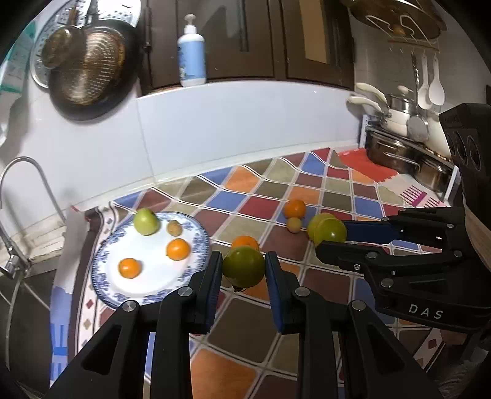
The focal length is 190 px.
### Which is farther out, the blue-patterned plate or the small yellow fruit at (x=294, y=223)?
The small yellow fruit

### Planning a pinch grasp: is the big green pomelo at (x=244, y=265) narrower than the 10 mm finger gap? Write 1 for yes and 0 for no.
0

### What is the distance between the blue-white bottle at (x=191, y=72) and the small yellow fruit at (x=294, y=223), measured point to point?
373 mm

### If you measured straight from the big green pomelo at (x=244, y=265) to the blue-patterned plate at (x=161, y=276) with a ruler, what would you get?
189 mm

